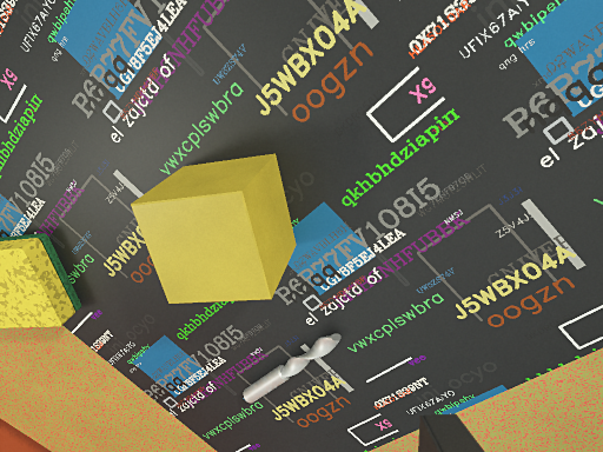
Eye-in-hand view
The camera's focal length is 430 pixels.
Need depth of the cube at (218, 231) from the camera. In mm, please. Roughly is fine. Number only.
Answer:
196
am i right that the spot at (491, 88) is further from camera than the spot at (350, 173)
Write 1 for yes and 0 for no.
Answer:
0
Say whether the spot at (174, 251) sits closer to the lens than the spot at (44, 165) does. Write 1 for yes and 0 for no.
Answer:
1
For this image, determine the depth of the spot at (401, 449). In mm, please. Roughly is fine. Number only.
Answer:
317
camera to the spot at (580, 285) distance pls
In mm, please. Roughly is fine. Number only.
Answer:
231
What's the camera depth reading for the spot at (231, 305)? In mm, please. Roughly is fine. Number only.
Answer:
288
